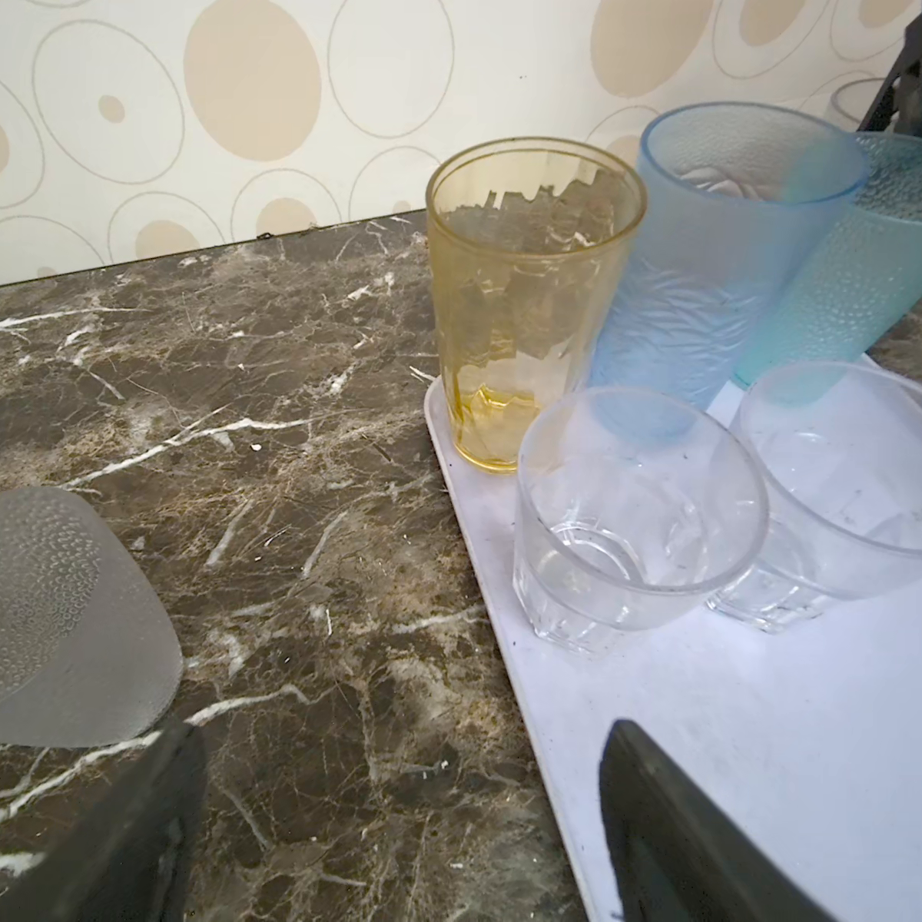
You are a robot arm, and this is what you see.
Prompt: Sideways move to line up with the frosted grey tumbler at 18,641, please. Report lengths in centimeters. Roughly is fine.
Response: Left: 12 cm

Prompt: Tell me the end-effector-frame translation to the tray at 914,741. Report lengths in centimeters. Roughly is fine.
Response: Right: 21 cm, down: 10 cm, forward: 8 cm

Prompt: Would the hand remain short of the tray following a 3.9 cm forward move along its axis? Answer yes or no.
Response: Yes

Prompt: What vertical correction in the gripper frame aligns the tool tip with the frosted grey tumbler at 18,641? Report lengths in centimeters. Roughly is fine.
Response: Down: 3 cm

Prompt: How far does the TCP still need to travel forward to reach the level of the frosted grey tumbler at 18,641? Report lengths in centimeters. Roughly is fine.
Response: 6 cm

